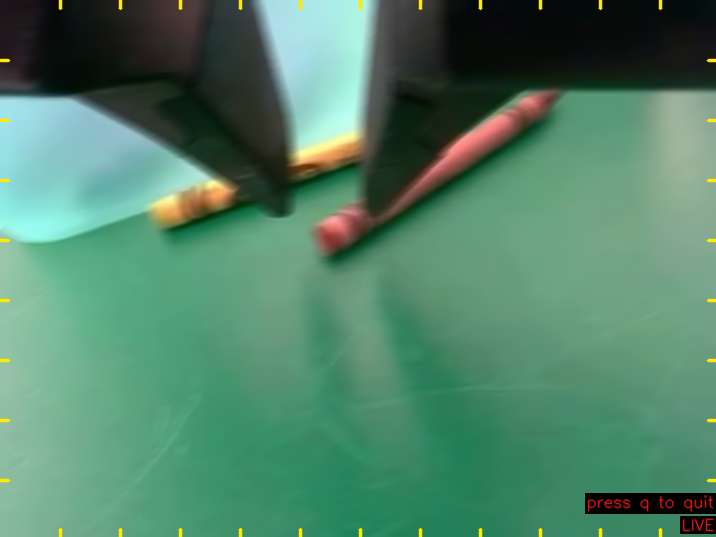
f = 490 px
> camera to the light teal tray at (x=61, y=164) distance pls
It's 158 mm away.
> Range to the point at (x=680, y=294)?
Approximately 106 mm.
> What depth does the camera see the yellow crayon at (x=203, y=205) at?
Roughly 136 mm.
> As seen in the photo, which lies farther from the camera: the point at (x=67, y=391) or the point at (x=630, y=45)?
The point at (x=67, y=391) is the farther one.
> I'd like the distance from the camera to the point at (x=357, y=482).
Roughly 90 mm.
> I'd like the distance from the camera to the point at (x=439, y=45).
I'd estimate 34 mm.
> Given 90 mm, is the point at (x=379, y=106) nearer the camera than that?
yes
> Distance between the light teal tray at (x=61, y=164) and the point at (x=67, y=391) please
Around 84 mm, point to point.
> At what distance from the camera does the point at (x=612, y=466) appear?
86 mm or so.
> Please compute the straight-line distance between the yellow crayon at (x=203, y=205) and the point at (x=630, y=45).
That's roughly 120 mm.
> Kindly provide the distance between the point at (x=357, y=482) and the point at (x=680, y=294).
approx 81 mm
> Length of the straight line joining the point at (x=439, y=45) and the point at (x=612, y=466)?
83 mm
